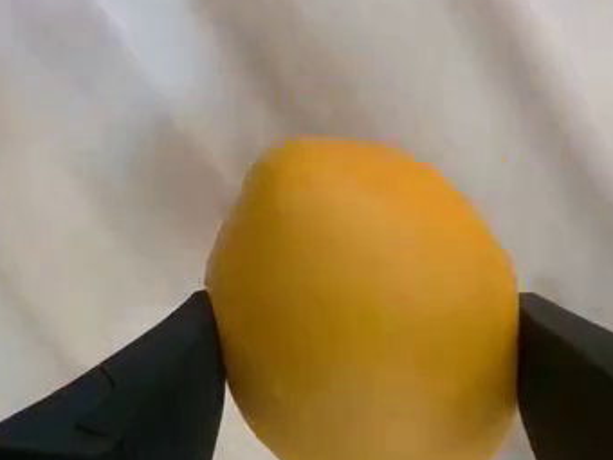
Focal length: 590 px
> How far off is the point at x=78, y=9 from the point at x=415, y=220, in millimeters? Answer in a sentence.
The vector from the point at x=415, y=220 to the point at x=78, y=9 has a length of 167 mm.
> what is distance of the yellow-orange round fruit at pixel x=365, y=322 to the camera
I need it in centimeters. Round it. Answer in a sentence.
The yellow-orange round fruit at pixel x=365, y=322 appears at a camera distance of 9 cm.
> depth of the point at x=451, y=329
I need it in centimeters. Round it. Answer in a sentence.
Measured from the camera, the point at x=451, y=329 is 9 cm away.
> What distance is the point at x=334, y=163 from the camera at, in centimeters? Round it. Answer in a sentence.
Measured from the camera, the point at x=334, y=163 is 10 cm away.
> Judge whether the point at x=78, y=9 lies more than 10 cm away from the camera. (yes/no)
yes
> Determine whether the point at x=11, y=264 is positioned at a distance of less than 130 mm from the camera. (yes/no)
no
